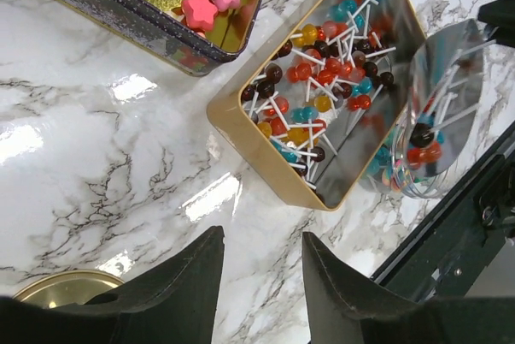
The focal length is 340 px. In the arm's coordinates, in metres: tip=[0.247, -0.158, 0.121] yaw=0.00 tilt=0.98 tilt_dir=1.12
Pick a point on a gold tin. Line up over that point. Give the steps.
Gold tin: pixel (73, 287)
Spot straight below the gripper: (184, 219)
Gap right in the picture ≈ -0.070 m
Gap up in the picture ≈ -0.036 m
Picture right, in the arm's axes = (cos(yaw), sin(yaw)) = (cos(0.00), sin(0.00)) = (1.000, 0.000)
Picture up, in the arm's axes = (-sin(yaw), cos(yaw)) = (0.000, 1.000)
Move = gap right × picture right + gap up × picture up = -0.070 × (1.000, 0.000) + (-0.036) × (0.000, 1.000) = (-0.070, -0.036) m
Target = tip + move = (0.247, -0.158) + (-0.070, -0.036) = (0.177, -0.194) m
Length of the move = √((-0.070)² + (-0.036)²) = 0.079 m
Lined up before moving (within 0.02 m)? 0.079 ≥ 0.02, so no
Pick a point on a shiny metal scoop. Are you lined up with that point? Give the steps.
Shiny metal scoop: pixel (447, 68)
Spot straight below the gripper: (184, 219)
Gap right in the picture ≈ 0.140 m
Gap up in the picture ≈ 0.101 m
Picture right, in the arm's axes = (cos(yaw), sin(yaw)) = (cos(0.00), sin(0.00)) = (1.000, 0.000)
Picture up, in the arm's axes = (-sin(yaw), cos(yaw)) = (0.000, 1.000)
Move = gap right × picture right + gap up × picture up = 0.140 × (1.000, 0.000) + 0.101 × (0.000, 1.000) = (0.140, 0.101) m
Target = tip + move = (0.247, -0.158) + (0.140, 0.101) = (0.387, -0.057) m
Length of the move = √(0.140² + 0.101²) = 0.173 m
Lined up (within 0.02 m)? 0.173 ≥ 0.02, so no
